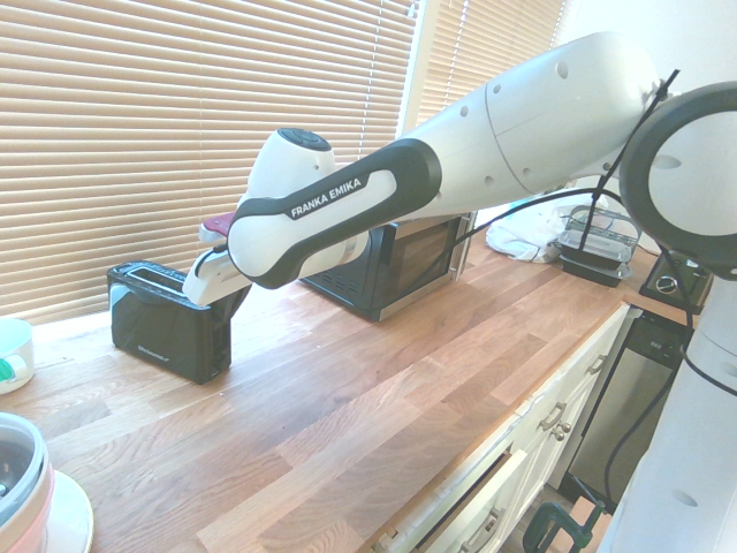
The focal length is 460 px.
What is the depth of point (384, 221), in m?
0.41
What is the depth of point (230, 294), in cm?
68.9
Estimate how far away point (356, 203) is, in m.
0.41
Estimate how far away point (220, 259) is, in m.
0.59
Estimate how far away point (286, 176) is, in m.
0.55
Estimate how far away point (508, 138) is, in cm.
36.5
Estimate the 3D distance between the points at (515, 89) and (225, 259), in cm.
40.3
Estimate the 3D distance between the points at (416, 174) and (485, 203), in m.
0.07
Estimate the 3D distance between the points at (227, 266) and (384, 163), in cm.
29.5
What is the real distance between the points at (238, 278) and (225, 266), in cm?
5.6
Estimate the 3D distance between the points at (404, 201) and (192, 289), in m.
0.34
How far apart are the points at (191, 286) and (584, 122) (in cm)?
48.7
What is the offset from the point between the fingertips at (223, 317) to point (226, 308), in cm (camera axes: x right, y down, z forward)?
1.4, -1.7, -3.4
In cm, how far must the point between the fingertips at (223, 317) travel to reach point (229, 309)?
4.1
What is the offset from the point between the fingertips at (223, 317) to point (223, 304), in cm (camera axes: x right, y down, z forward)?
1.1, -2.3, -3.4
